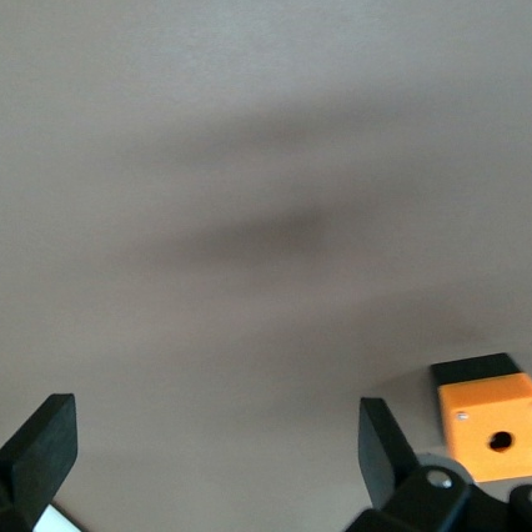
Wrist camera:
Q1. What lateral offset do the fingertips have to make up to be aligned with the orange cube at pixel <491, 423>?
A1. 0.202 m right

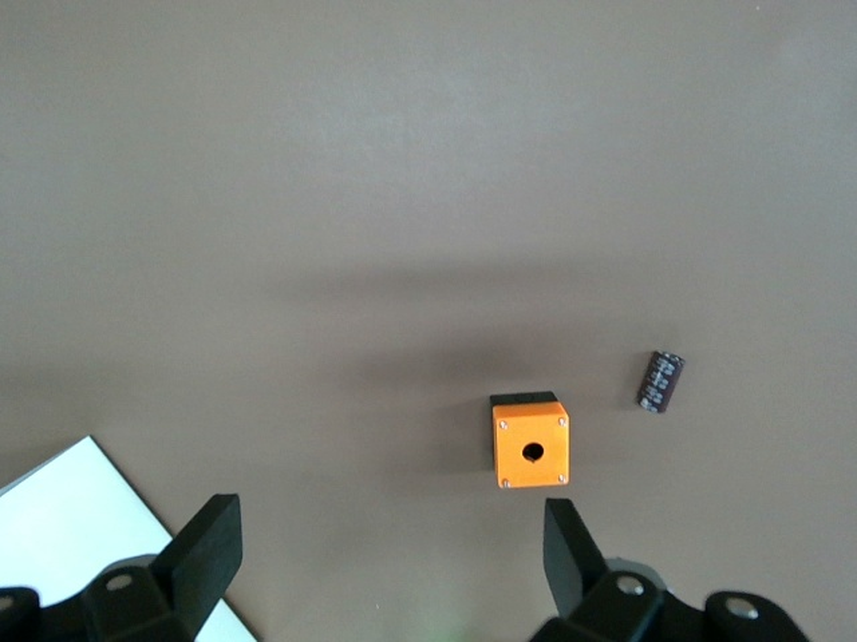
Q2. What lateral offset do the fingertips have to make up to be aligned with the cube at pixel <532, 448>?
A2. 0.118 m right

